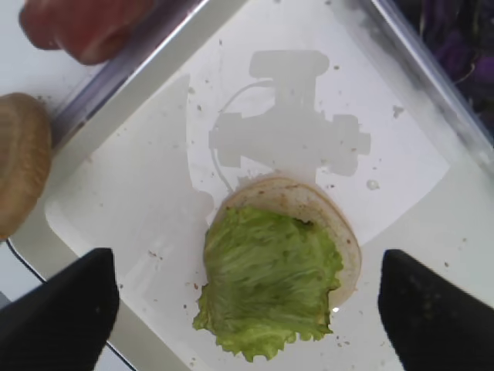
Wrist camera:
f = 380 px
**Question:** With 40 mm more along my pointing direction, would I still be short of the lettuce seen at (273, 264)? True or false?
**Answer:** true

**Question:** Please say if the lettuce seen at (273, 264) is on the left or right of the tool.
**Answer:** right

